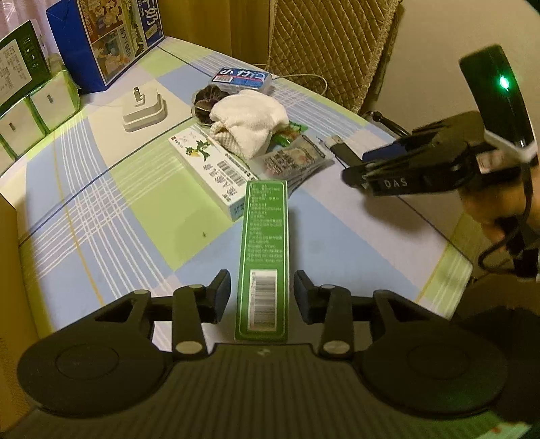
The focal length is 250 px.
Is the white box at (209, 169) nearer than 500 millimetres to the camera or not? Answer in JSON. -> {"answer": true}
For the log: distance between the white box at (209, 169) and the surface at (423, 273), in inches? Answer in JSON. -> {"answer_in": 9.2}
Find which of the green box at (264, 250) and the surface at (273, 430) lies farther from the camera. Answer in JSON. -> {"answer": "green box at (264, 250)"}
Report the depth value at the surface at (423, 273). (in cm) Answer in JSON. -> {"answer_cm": 20.2}
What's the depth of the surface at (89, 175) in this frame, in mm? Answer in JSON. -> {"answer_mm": 271}
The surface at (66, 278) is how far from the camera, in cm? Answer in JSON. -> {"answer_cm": 19.7}
